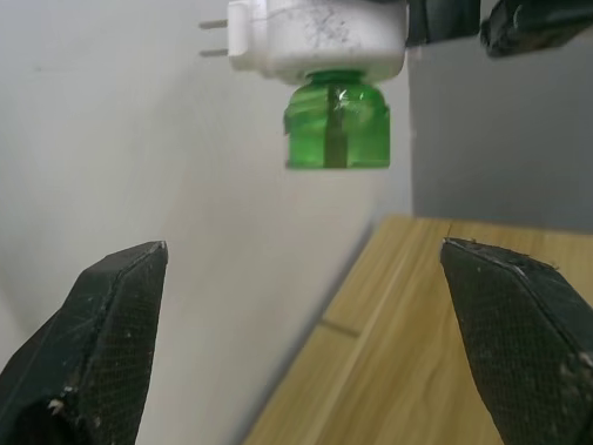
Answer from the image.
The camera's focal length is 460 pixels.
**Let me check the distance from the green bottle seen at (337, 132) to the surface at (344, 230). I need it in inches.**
15.1

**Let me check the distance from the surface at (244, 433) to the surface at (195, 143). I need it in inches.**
9.6

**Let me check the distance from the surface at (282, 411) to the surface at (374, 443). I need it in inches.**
3.4

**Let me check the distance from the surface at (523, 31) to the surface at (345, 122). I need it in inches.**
2.4

